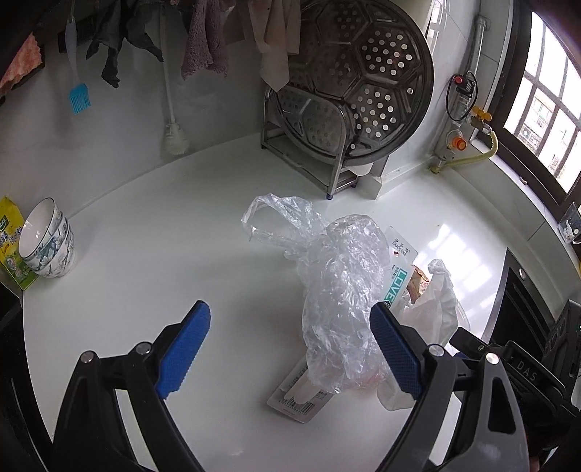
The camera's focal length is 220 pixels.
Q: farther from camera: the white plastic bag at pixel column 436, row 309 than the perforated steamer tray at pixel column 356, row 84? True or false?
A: False
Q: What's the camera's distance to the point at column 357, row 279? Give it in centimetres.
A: 15
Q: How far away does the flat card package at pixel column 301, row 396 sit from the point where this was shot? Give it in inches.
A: 7
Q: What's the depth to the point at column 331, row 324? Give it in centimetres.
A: 13
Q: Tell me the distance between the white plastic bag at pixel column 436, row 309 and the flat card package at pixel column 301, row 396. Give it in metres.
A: 0.16
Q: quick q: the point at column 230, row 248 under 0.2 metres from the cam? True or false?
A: False
